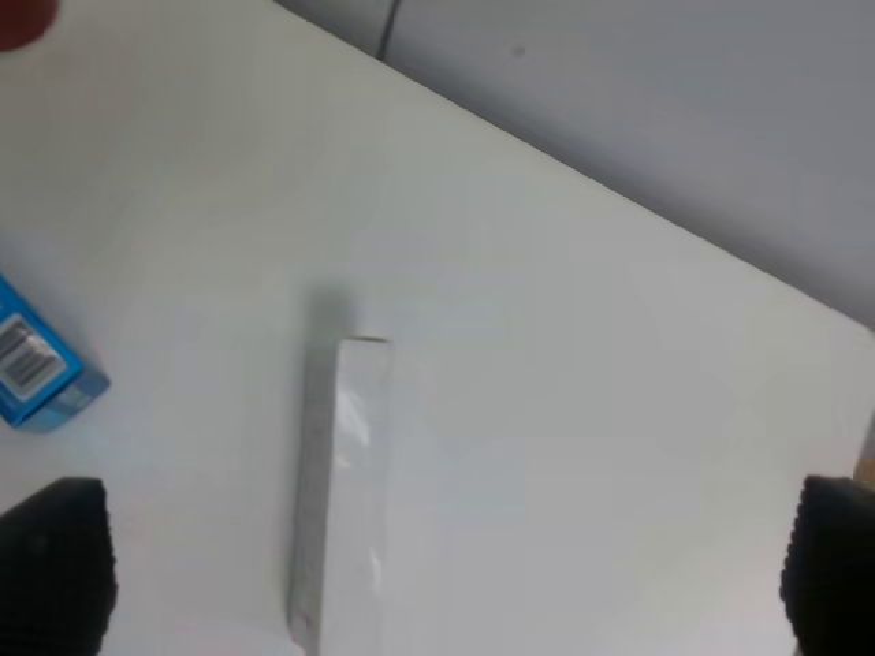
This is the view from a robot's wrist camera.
### Advance the TCP 20 inches along its approach direction: would it remain short of the box at x=47, y=383?
No

### Lateral shift needed to align the end effector with the box at x=47, y=383? Use inches. Roughly is fine. Tell me briefly.
Around 7 inches left.

